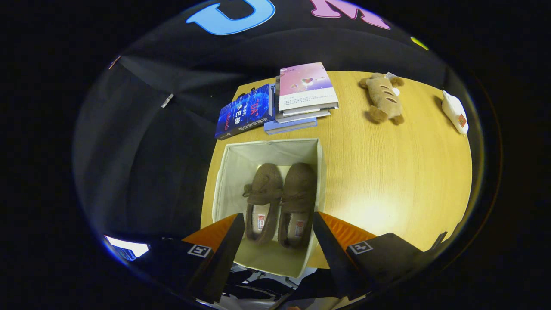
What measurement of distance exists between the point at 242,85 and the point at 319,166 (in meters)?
0.747

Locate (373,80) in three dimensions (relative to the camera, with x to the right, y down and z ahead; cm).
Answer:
(31.3, -30.8, 31.9)

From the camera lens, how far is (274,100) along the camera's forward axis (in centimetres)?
43.4

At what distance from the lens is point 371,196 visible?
297 mm

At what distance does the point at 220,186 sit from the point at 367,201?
1.170ft

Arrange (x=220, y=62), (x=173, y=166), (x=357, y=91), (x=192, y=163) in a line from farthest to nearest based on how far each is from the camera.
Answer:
(x=192, y=163)
(x=173, y=166)
(x=220, y=62)
(x=357, y=91)

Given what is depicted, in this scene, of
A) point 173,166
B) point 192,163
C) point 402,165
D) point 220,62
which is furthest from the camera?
point 192,163

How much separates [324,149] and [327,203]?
172mm

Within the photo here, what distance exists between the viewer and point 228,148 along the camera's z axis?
0.970ft

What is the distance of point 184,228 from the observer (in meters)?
0.681

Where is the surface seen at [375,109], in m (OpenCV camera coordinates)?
(0.264, -0.164, 0.305)

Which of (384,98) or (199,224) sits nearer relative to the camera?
(384,98)

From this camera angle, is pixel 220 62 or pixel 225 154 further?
pixel 220 62

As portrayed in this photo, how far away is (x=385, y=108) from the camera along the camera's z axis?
11.30 inches

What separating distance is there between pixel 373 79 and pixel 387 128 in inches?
8.12

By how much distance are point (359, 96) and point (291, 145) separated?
0.369 m

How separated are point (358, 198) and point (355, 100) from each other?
14.30 inches

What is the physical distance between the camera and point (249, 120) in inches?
17.49

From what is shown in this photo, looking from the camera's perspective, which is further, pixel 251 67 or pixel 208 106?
pixel 208 106

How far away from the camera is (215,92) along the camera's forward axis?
0.758 m

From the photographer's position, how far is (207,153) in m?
0.898

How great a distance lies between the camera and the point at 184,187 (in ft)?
2.413

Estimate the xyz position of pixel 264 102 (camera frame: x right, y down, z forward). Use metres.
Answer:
(-0.053, -0.223, 0.435)
